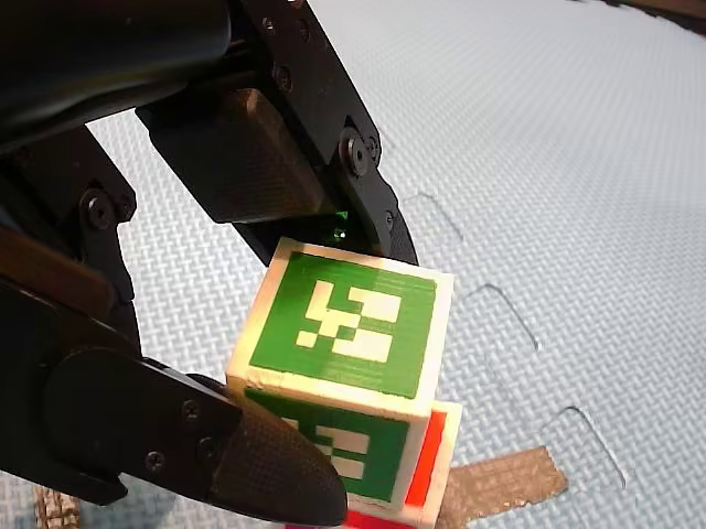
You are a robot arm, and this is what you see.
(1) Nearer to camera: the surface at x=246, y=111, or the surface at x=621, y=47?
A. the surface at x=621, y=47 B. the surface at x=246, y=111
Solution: B.
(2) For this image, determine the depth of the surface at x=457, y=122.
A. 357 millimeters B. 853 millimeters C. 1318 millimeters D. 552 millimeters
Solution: A.
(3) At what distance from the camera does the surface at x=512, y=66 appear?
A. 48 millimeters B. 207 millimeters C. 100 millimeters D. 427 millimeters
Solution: D.
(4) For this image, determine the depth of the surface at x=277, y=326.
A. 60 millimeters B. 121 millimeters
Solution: B.
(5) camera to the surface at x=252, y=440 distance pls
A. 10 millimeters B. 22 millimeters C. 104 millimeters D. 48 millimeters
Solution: C.
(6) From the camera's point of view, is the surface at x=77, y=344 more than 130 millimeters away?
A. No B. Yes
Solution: A.
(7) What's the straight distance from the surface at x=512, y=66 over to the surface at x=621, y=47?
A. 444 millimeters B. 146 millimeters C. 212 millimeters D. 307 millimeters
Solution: B.
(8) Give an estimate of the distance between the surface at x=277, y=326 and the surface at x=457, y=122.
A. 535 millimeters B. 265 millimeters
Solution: B.
